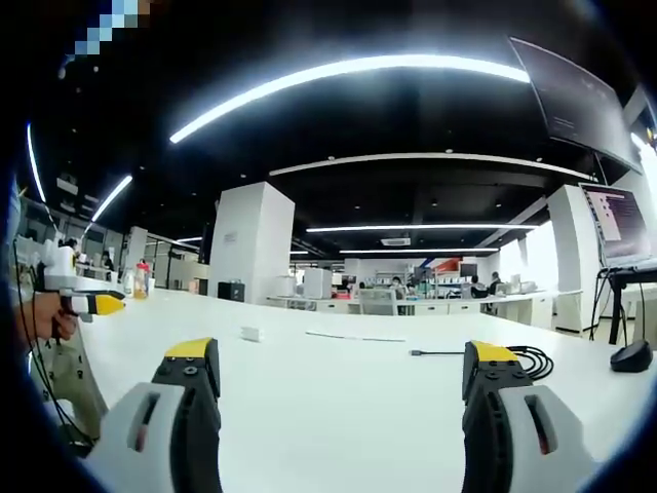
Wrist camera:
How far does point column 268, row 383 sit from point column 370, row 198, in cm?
432.4 cm
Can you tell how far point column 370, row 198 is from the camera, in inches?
170.3 in
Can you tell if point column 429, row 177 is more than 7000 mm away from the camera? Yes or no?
no
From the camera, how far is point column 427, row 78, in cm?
161.0 cm
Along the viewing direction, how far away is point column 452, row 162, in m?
2.920 m
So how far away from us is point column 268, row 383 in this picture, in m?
0.244 m
